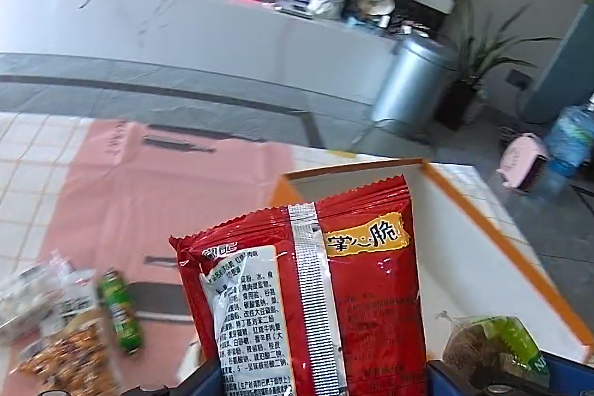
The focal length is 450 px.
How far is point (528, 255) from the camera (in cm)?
70.0
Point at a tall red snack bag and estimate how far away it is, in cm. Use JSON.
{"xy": [359, 318], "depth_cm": 13.1}
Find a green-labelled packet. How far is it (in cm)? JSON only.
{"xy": [497, 342], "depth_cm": 19.1}
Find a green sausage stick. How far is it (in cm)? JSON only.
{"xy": [122, 309], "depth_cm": 34.4}
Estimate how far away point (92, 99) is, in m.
1.25
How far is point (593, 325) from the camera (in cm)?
138.2
